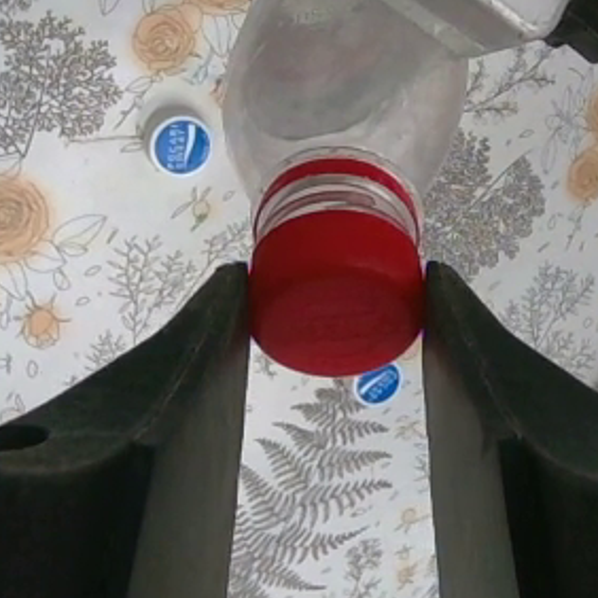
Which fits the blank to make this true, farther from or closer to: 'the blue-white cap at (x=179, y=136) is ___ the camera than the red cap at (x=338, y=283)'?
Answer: farther from
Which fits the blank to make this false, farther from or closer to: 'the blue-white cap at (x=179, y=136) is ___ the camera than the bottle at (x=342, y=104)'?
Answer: closer to
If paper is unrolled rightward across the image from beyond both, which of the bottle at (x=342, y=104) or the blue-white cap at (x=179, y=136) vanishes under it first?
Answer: the blue-white cap
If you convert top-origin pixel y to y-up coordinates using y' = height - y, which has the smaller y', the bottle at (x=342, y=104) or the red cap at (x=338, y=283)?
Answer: the red cap
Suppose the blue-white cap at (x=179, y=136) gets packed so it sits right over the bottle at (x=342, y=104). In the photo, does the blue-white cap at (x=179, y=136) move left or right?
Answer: right
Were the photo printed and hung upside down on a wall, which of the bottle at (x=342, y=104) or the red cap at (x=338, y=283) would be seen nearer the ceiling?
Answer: the red cap
